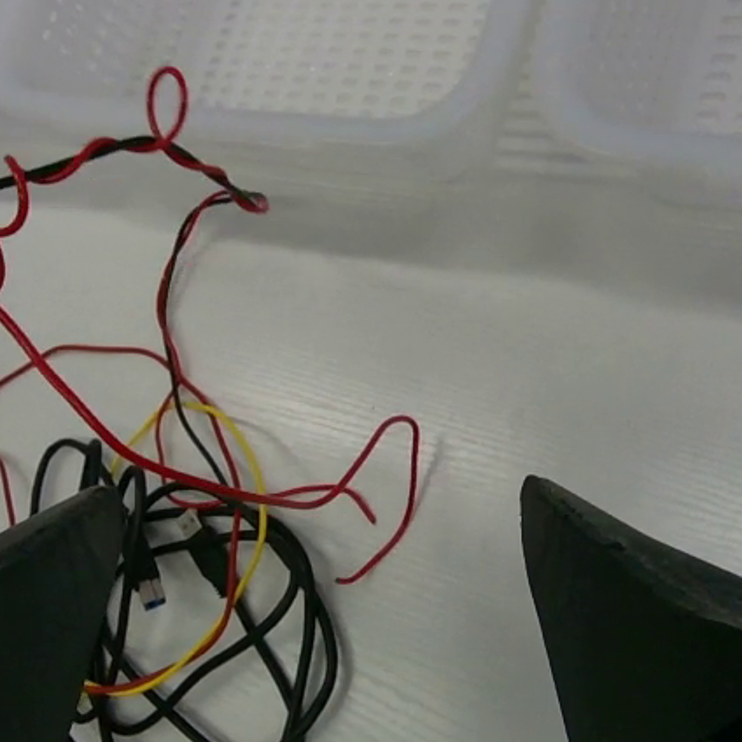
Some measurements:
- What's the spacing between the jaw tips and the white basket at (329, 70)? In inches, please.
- 12 in
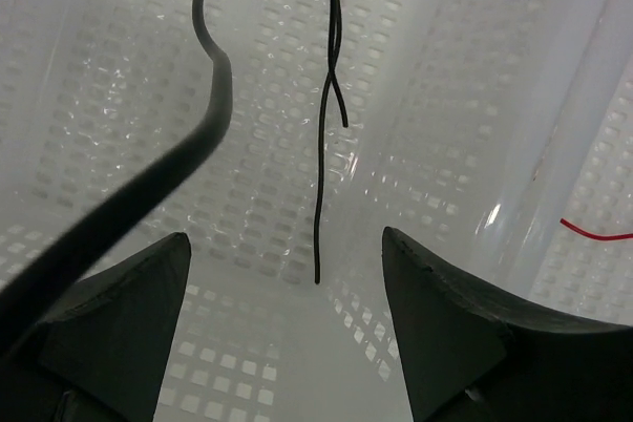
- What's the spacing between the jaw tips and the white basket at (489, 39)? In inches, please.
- 5 in
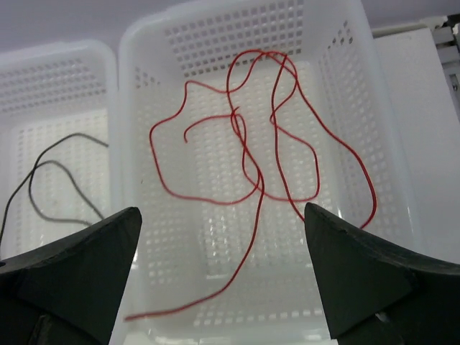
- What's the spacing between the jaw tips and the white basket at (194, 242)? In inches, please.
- 9 in
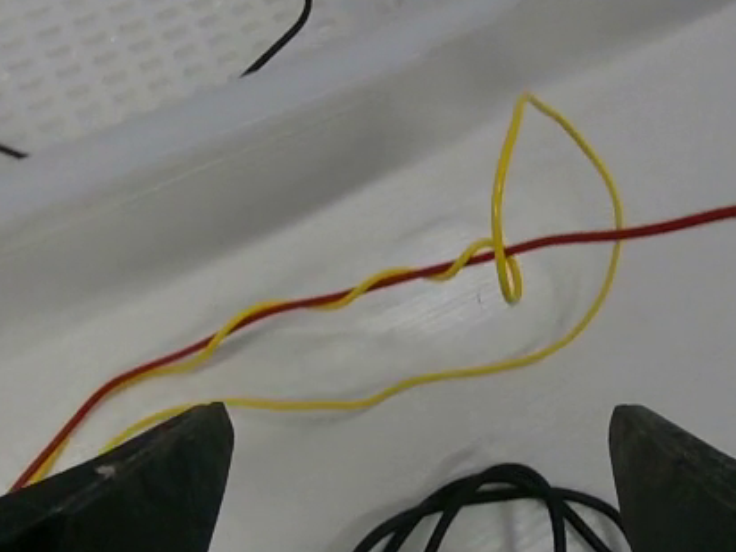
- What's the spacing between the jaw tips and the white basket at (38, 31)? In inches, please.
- 10 in
